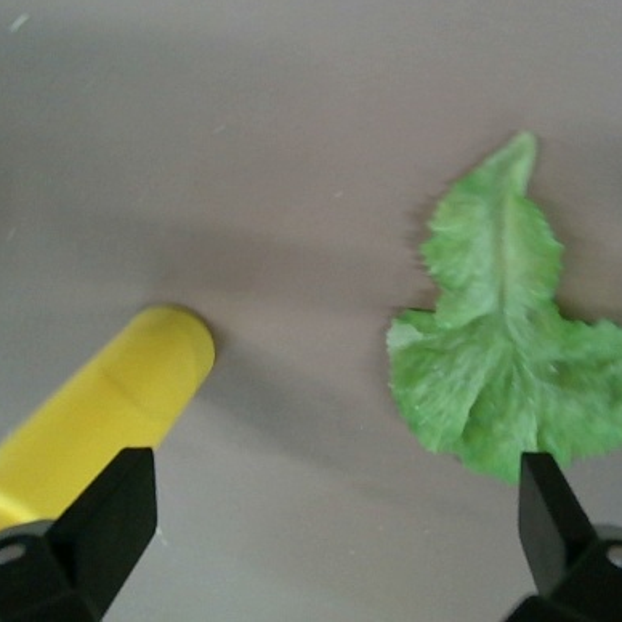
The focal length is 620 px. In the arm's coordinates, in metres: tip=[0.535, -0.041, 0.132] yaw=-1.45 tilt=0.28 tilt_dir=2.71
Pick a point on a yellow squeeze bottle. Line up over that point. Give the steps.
Yellow squeeze bottle: pixel (77, 438)
Going straight down, the gripper lands at: (400, 266)
Gap right in the picture ≈ -0.104 m
Gap up in the picture ≈ -0.030 m
Picture right, in the arm's axes = (cos(yaw), sin(yaw)) = (cos(-1.45), sin(-1.45)) = (0.121, -0.993)
Picture up, in the arm's axes = (-sin(yaw), cos(yaw)) = (0.993, 0.121)
Move = gap right · picture right + gap up · picture up = -0.104 · (0.121, -0.993) + (-0.030) · (0.993, 0.121) = (-0.042, 0.100) m
New position = tip + move = (0.535, -0.041) + (-0.042, 0.100) = (0.493, 0.059) m
Length of the move = √((-0.042)² + 0.100²) = 0.108 m
Lined up already (within 0.02 m)? 0.108 ≥ 0.02, so no
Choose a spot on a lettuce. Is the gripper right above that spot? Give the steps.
Lettuce: pixel (516, 334)
Going straight down, the gripper lands at: (400, 266)
Gap right in the picture ≈ 0.055 m
Gap up in the picture ≈ -0.023 m
Picture right, in the arm's axes = (cos(yaw), sin(yaw)) = (cos(-1.45), sin(-1.45)) = (0.121, -0.993)
Picture up, in the arm's axes = (-sin(yaw), cos(yaw)) = (0.993, 0.121)
Move = gap right · picture right + gap up · picture up = 0.055 · (0.121, -0.993) + (-0.023) · (0.993, 0.121) = (-0.016, -0.057) m
New position = tip + move = (0.535, -0.041) + (-0.016, -0.057) = (0.519, -0.098) m
Length of the move = √((-0.016)² + (-0.057)²) = 0.059 m
Lined up (within 0.02 m)? 0.059 ≥ 0.02, so no
